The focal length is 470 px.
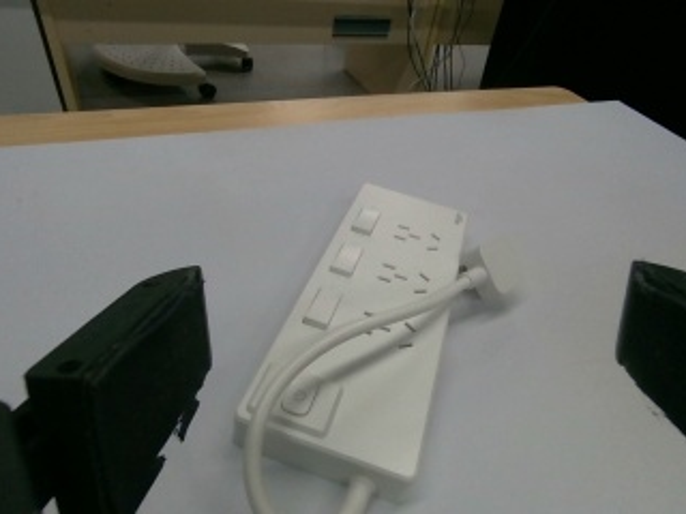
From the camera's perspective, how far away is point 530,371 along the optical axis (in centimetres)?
28.0

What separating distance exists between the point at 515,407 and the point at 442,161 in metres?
0.269

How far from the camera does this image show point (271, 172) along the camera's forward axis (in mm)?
404

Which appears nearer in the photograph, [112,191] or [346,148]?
[112,191]

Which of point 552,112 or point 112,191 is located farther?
point 552,112

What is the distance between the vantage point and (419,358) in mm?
248

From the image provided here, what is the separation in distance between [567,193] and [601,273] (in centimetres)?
11.5

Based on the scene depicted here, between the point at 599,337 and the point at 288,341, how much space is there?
0.214 metres

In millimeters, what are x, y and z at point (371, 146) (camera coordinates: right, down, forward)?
(29, -109, 461)

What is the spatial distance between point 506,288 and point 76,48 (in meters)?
2.213

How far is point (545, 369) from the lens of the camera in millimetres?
284

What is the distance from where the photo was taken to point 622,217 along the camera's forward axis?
42.9 centimetres

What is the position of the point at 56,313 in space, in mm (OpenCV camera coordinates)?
(-161, 32, 269)

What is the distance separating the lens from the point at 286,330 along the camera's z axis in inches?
9.82

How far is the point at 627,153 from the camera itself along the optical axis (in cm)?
53.8

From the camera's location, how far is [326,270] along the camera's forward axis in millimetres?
287

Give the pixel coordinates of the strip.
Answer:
(359,343)

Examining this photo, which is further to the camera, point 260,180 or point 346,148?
point 346,148
